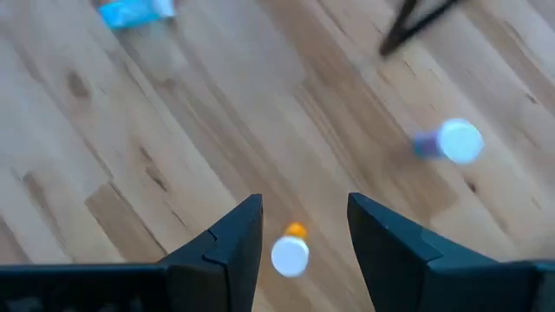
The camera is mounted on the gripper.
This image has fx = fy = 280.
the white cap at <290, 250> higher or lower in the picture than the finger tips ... lower
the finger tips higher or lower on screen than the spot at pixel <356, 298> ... higher
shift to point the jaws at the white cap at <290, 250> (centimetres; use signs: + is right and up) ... (-0.5, -7.6)
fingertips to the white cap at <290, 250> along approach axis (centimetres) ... 6.8
